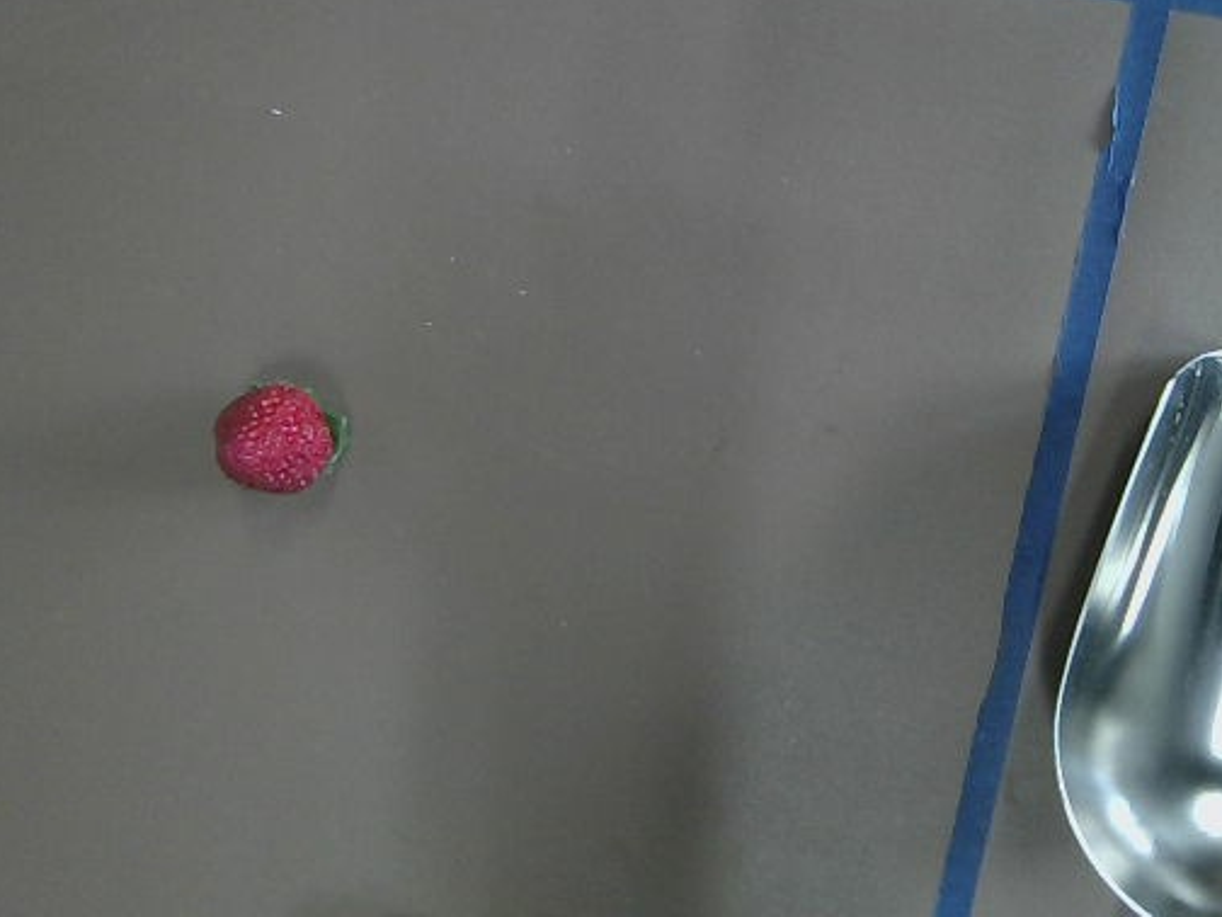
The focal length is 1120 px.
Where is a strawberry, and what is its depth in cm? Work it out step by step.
Position in the image: (277, 442)
Opposite edges: (217, 437), (345, 437)
Span in pixels = 345 - 217 = 128 px
Actual span ≈ 3.6 cm
Depth = focal length × actual span / span in pixels = 1120 × 3.6 / 128 = 31.5 cm
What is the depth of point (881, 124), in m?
0.317
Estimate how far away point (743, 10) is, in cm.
31.9
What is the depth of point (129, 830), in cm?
34.0
